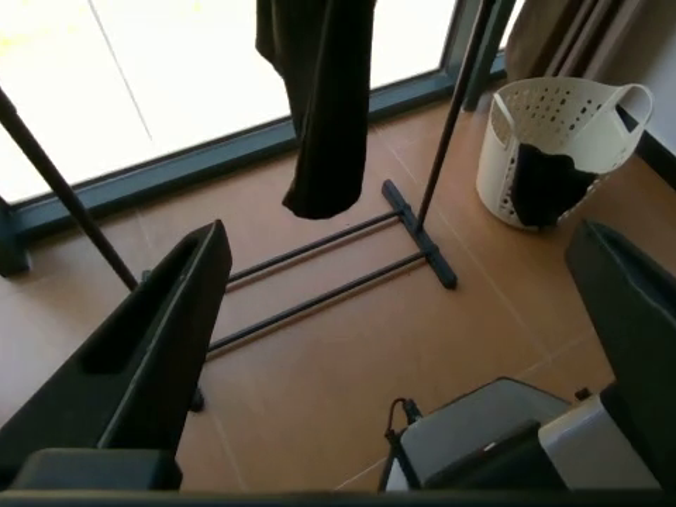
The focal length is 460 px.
[request] Depth of pixel <233, 418> from the viewer? Use a full sentence.
[reply] The camera is separated from pixel <233, 418> by 1.15 m.
[request] Next: pixel <78, 154> or pixel <117, 430>, which is closer to the camera? Use a full sentence.
[reply] Depth-wise, of pixel <78, 154> and pixel <117, 430>, the nearer is pixel <117, 430>.
[request] How far is pixel <382, 235> from where the picture was taken? Use a full sentence.
[reply] The picture puts pixel <382, 235> at a depth of 1.43 m.
[request] depth from camera for pixel <133, 235>
Use a full sentence.
[reply] Relative to the camera, pixel <133, 235> sits at a depth of 1.38 m.
[request] Which is farther out, pixel <42, 423> or pixel <644, 58>? Use a full sentence.
[reply] Of the pair pixel <42, 423> and pixel <644, 58>, the one farther out is pixel <644, 58>.
[request] In three-dimensional space, how far apart are pixel <117, 430> and pixel <42, 423>? Use a full sentence.
[reply] The actual distance between pixel <117, 430> and pixel <42, 423> is close to 0.02 m.
